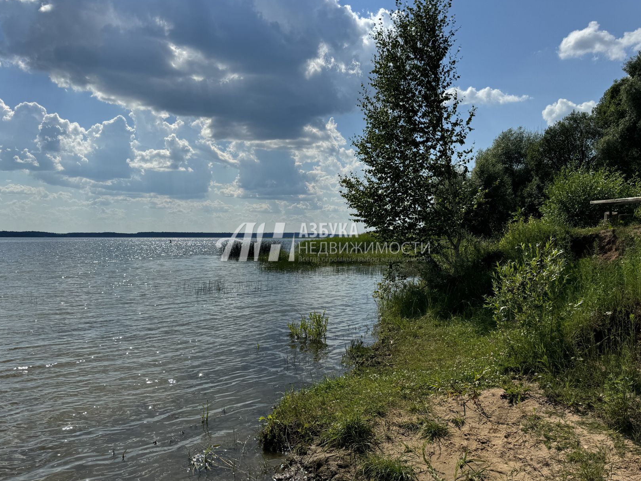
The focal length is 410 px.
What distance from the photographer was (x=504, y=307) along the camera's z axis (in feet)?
25.4

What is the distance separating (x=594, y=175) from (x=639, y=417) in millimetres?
14941

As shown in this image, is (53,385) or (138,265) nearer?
(53,385)

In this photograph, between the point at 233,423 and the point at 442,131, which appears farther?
the point at 442,131

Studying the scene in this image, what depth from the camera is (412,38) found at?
53.2 ft

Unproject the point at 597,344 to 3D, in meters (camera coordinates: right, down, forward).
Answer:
(4.78, 1.79, 7.12)

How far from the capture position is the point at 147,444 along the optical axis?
277 inches

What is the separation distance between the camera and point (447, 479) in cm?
485

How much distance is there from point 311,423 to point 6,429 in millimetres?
5833

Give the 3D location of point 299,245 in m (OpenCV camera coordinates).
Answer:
(-2.53, 0.59, 51.17)

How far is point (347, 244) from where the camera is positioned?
4998 cm

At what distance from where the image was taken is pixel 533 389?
6711 mm

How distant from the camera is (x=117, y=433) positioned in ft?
24.6

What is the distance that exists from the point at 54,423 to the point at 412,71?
51.7 feet

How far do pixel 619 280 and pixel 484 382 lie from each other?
3.90 m

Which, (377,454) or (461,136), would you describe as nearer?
(377,454)

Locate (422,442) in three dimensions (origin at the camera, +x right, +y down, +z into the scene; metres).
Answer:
(1.41, 2.78, 5.71)

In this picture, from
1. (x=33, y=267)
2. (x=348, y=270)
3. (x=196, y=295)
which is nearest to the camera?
(x=196, y=295)

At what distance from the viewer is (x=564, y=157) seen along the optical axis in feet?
139

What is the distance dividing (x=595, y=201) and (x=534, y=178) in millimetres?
31174

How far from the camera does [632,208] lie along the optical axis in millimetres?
14126

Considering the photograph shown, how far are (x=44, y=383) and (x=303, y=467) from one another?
785 cm

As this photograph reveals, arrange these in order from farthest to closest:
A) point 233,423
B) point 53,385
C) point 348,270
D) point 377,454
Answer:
point 348,270 > point 53,385 > point 233,423 > point 377,454
